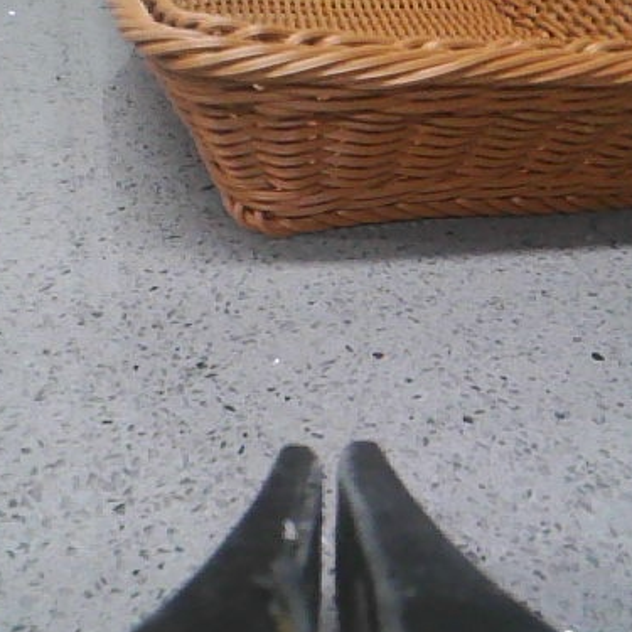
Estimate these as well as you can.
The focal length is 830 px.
What is the depth gap between the gripper fingertips and the brown wicker basket at (464, 105), along the approach direction only (meters)? I'd say 0.119 m.
Move the jaws to point at the brown wicker basket at (464, 105): how far each way (meters)? Slide 0.037 m to the right and 0.045 m up.
